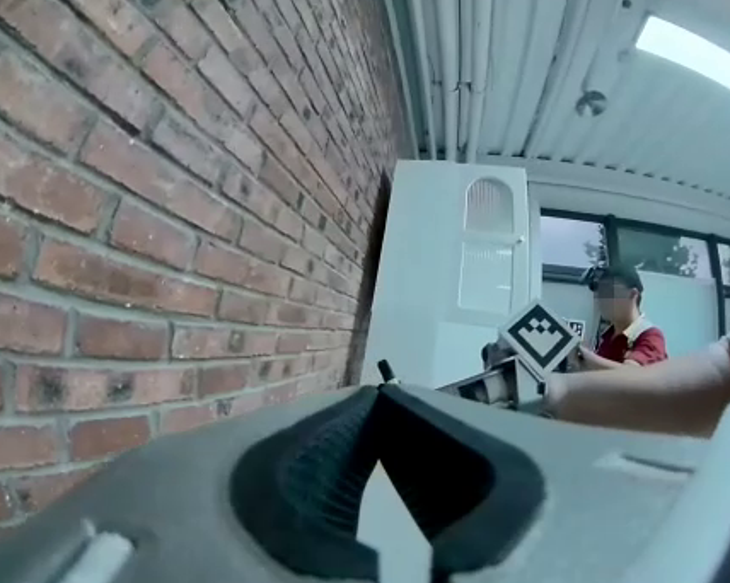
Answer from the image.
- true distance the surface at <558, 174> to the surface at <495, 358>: 2.6 m
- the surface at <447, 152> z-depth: 1.6 m
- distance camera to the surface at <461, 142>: 1.6 m
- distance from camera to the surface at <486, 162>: 2.1 m
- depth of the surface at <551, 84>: 1.2 m
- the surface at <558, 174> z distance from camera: 1.9 m
